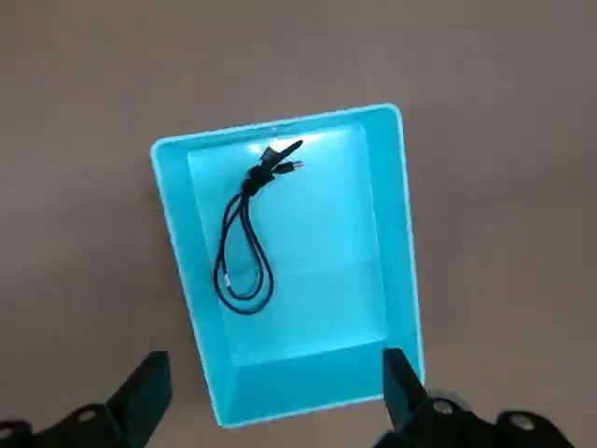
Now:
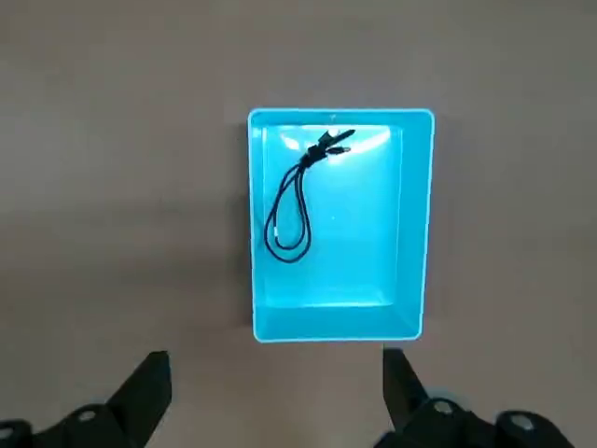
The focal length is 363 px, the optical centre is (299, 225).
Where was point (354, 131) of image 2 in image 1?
[302, 141]
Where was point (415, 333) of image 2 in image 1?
hidden
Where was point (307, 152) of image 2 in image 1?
[248, 176]
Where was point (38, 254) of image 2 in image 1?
out of view
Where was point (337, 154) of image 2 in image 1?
[286, 172]
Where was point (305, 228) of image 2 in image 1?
[263, 268]
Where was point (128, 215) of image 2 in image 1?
[38, 291]
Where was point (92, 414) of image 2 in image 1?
on the gripper
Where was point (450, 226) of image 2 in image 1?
[439, 234]
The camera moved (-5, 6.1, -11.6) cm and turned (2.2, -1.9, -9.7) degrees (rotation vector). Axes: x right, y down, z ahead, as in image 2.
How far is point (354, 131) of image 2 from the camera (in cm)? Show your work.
Match in image 1: (302, 141)
Lens distortion: small
Corrected for the turn = (302, 141) rotated by (-2.2, 1.9, 9.7) degrees = (327, 158)
Disparity in x = 327 - 354 = -27 px
Pixels from centre = 327 - 299 = 28 px
Depth = (focal length * move right - pixels from centre * move ahead) / disparity = (363 * (-5) - 28 * (-11.6)) / (-27) = (-1815 - (-324.8)) / (-27) = -1490.2 / (-27) = 55.2 cm
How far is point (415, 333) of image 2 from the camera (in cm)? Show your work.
Match in image 1: hidden, so can't triangulate
Depth ~ 52.4 cm
